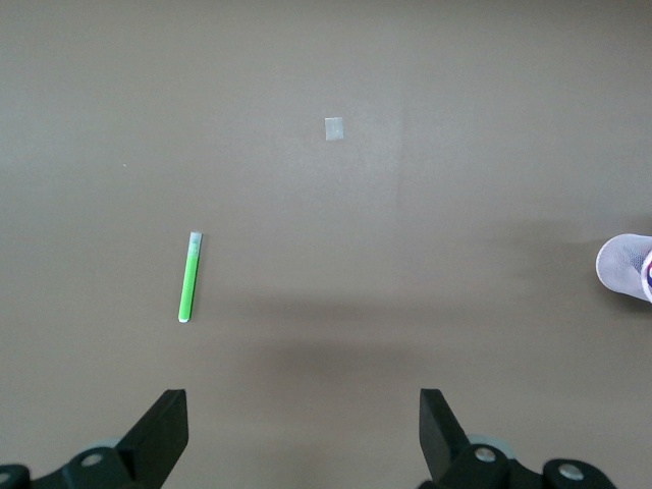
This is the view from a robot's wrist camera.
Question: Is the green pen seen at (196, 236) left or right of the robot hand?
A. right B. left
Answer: B

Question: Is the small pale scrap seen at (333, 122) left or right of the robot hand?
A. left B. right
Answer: B

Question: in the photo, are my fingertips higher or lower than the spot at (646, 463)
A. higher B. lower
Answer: A

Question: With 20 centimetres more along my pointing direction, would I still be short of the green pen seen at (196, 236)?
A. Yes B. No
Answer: A

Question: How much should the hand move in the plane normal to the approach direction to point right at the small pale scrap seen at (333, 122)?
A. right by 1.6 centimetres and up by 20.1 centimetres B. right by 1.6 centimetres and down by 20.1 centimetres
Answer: A

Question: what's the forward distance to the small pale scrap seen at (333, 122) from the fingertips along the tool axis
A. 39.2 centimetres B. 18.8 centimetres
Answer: A

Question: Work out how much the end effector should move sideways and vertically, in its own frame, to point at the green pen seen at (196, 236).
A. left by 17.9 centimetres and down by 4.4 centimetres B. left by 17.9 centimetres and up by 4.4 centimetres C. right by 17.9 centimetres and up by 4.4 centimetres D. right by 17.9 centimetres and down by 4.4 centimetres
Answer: B

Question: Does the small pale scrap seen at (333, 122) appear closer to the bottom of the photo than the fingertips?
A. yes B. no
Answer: B

